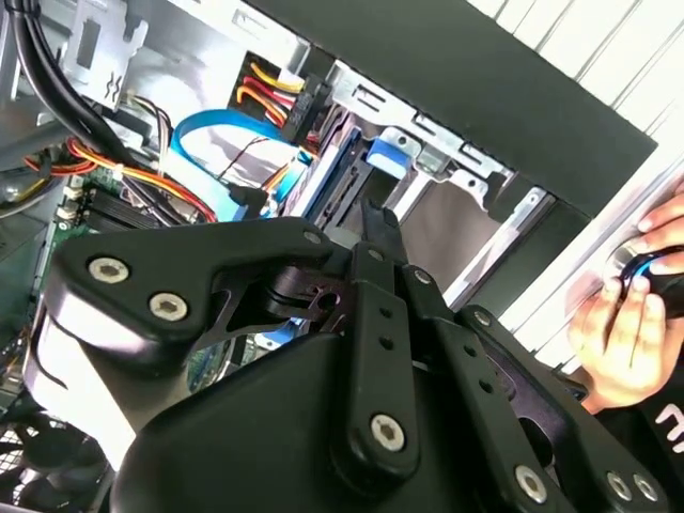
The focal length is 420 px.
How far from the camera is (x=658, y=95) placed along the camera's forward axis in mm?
314

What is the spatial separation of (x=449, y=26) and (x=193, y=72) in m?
0.222

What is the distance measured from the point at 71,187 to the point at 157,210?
0.306 ft

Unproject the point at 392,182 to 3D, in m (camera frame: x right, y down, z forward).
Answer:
(0.022, -0.031, 0.183)

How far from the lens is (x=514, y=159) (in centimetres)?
15.8

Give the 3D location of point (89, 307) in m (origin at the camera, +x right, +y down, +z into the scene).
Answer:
(-0.039, 0.008, 0.065)

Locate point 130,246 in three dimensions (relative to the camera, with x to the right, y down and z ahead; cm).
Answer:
(-3.9, -0.1, 7.9)

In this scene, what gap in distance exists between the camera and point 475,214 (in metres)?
0.240

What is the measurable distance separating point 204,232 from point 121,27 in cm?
20.7

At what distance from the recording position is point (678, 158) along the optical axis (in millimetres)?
339

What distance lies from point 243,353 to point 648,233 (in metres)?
0.356

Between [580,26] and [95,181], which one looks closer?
[580,26]

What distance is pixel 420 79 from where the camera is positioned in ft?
0.472

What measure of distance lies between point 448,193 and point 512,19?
0.416 feet

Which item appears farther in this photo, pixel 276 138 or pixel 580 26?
pixel 580 26

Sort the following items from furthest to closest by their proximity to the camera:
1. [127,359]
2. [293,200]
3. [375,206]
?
[293,200] → [375,206] → [127,359]

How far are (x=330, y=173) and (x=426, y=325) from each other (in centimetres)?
10.3

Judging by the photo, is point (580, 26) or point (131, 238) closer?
point (131, 238)

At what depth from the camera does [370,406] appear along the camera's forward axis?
0.219ft

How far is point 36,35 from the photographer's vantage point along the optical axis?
0.562ft

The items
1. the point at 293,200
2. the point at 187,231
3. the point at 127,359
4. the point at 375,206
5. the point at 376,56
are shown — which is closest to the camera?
the point at 127,359

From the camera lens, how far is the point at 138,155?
321 millimetres

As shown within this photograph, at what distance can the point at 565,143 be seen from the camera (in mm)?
155
